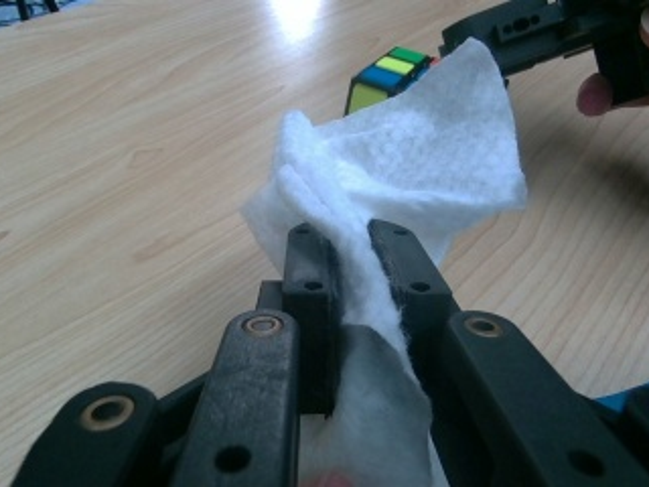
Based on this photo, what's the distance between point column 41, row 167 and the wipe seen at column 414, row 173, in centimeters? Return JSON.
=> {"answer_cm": 20.1}
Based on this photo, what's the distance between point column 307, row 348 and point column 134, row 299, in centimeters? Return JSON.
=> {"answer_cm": 12.3}
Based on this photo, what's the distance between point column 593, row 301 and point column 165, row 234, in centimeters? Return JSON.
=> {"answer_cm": 19.2}
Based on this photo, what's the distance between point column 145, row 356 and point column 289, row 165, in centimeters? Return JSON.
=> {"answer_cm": 10.7}
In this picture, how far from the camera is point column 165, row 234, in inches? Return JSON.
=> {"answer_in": 7.9}
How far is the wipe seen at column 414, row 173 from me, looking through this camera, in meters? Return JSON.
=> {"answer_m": 0.119}
